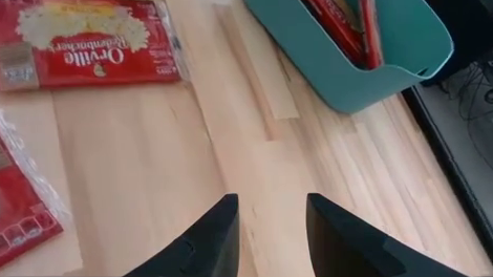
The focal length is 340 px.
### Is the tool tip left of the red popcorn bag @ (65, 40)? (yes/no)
no

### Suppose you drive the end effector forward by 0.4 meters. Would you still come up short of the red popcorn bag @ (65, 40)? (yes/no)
no

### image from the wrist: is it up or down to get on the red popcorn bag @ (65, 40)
up

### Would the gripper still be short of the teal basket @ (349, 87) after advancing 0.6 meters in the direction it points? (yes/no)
no

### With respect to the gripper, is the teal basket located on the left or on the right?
right

